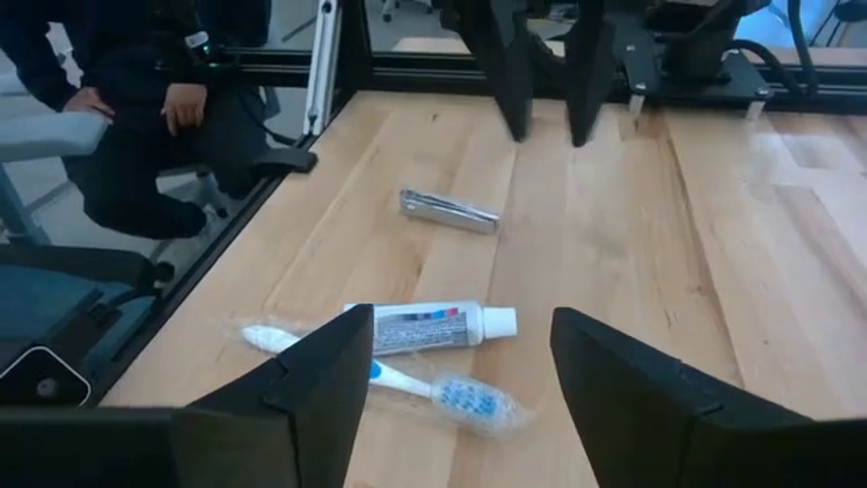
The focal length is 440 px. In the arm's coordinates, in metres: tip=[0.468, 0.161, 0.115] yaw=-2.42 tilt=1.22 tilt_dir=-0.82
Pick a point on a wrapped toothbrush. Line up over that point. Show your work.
Wrapped toothbrush: pixel (407, 387)
Spot straight below the gripper: below the picture
Gap right in the picture: about -0.030 m
Gap up in the picture: about 0.055 m
Picture right, in the arm's axes = (cos(yaw), sin(yaw)) = (cos(-2.42), sin(-2.42)) = (-0.751, -0.661)
Picture up, in the arm's axes = (-sin(yaw), cos(yaw)) = (0.661, -0.751)
Move = gap right * picture right + gap up * picture up = -0.030 * (-0.751, -0.661) + 0.055 * (0.661, -0.751) = (0.059, -0.021) m
New position = tip + move = (0.468, 0.161) + (0.059, -0.021) = (0.527, 0.140) m
Distance to move = sqrt(0.059^2 + (-0.021)^2) = 0.063 m
Lined up before the move (within 0.02 m)? 0.063 >= 0.02, so no
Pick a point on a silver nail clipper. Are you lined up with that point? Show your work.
Silver nail clipper: pixel (447, 210)
Spot straight below the gripper: below the picture
Gap right in the picture: about -0.005 m
Gap up in the picture: about 0.193 m
Picture right, in the arm's axes = (cos(yaw), sin(yaw)) = (cos(-2.42), sin(-2.42)) = (-0.751, -0.661)
Picture up, in the arm's axes = (-sin(yaw), cos(yaw)) = (0.661, -0.751)
Move = gap right * picture right + gap up * picture up = -0.005 * (-0.751, -0.661) + 0.193 * (0.661, -0.751) = (0.131, -0.142) m
New position = tip + move = (0.468, 0.161) + (0.131, -0.142) = (0.599, 0.019) m
Distance to move = sqrt(0.131^2 + (-0.142)^2) = 0.193 m
Lined up (within 0.02 m)? 0.193 >= 0.02, so no
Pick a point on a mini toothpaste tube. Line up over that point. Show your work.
Mini toothpaste tube: pixel (428, 327)
Spot straight below the gripper: below the picture
Gap right in the picture: about -0.018 m
Gap up in the picture: about 0.085 m
Picture right, in the arm's axes = (cos(yaw), sin(yaw)) = (cos(-2.42), sin(-2.42)) = (-0.751, -0.661)
Picture up, in the arm's axes = (-sin(yaw), cos(yaw)) = (0.661, -0.751)
Move = gap right * picture right + gap up * picture up = -0.018 * (-0.751, -0.661) + 0.085 * (0.661, -0.751) = (0.070, -0.052) m
New position = tip + move = (0.468, 0.161) + (0.070, -0.052) = (0.538, 0.109) m
Distance to move = sqrt(0.070^2 + (-0.052)^2) = 0.087 m
Lined up before the move (within 0.02 m)? 0.087 >= 0.02, so no
